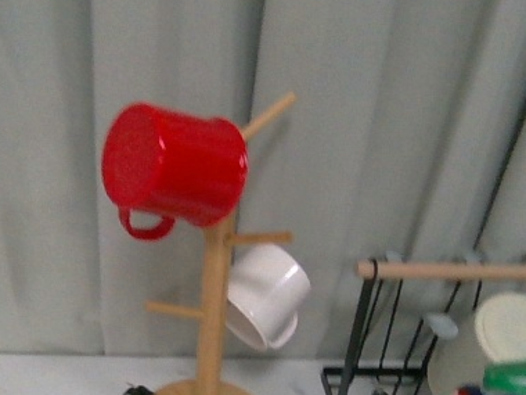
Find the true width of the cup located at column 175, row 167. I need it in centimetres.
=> 8.9 centimeters.
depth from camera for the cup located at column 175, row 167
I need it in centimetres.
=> 32.3 centimeters.
